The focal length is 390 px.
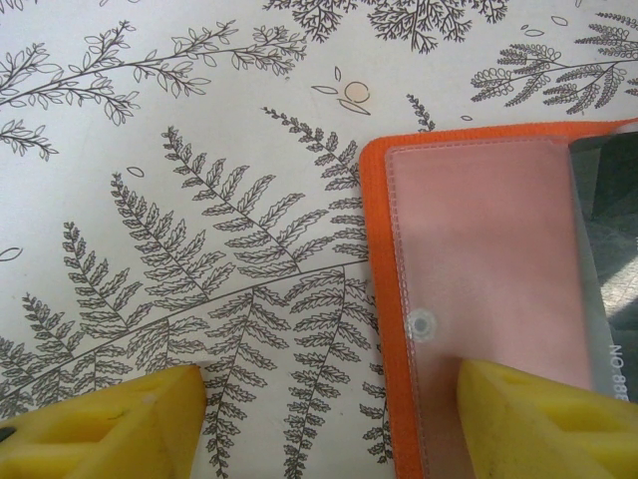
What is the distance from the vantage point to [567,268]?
10.2cm

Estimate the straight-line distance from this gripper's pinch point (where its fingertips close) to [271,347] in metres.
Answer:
0.017

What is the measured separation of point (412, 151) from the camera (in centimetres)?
10.7

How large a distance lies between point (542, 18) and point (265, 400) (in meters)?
0.144

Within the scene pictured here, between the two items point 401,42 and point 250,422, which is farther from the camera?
point 401,42

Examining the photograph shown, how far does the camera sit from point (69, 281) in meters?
0.101

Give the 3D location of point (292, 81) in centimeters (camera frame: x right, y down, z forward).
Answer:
(-0.9, -4.8, 11.7)

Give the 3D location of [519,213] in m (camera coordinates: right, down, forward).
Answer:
(0.054, -0.007, 0.105)

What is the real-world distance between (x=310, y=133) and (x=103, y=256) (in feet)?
0.218

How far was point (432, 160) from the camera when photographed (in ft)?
0.350

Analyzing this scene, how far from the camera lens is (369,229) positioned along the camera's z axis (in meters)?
0.104

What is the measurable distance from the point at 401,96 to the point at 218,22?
0.202ft

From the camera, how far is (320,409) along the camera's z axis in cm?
9.6

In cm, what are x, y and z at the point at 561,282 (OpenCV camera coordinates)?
(6.3, 1.1, 10.1)

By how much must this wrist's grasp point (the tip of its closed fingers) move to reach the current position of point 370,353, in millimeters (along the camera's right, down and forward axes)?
(10, -5, 6)

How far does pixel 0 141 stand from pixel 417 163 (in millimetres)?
118

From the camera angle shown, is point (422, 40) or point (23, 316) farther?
point (422, 40)

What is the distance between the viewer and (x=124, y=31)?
11.9cm

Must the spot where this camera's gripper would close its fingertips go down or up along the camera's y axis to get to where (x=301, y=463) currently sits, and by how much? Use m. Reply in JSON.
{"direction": "down", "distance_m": 0.020}

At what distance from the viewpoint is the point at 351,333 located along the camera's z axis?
0.100 meters

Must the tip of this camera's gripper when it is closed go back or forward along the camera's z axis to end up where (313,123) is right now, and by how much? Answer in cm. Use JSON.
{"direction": "forward", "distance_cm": 2.0}

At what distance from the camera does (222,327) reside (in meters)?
0.100

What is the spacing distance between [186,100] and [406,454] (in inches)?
4.44

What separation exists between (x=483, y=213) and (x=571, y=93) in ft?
0.172
